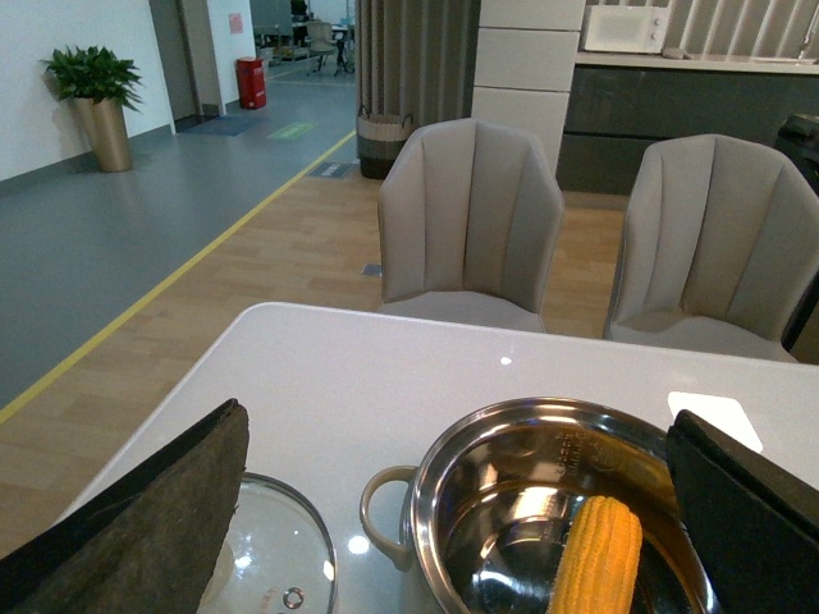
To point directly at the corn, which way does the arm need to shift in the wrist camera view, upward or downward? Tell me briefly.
Go down to aim at the corn.

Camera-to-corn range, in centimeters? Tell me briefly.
29.0cm or so.

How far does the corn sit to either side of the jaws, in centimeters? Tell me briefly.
Maybe 9.9cm to the right.

